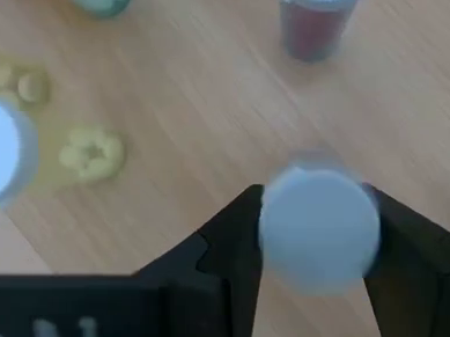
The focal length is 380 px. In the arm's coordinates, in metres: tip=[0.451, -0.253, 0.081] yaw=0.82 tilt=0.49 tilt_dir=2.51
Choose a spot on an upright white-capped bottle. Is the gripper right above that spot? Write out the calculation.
Upright white-capped bottle: at (318, 226)
Where the gripper would land: (311, 200)
Gap right in the picture ≈ 0.001 m
Gap up in the picture ≈ -0.005 m
Picture right, in the arm's axes = (cos(yaw), sin(yaw)) = (cos(0.82), sin(0.82)) = (0.682, 0.731)
Picture up, in the arm's axes = (-sin(yaw), cos(yaw)) = (-0.731, 0.682)
Move = gap right × picture right + gap up × picture up = 0.001 × (0.682, 0.731) + (-0.005) × (-0.731, 0.682) = (0.004, -0.003) m
Goal = tip + move = (0.451, -0.253) + (0.004, -0.003) = (0.455, -0.256) m
Distance to move = √(0.004² + (-0.003)²) = 0.005 m
Lined up (within 0.02 m)? 0.005 < 0.02, so yes
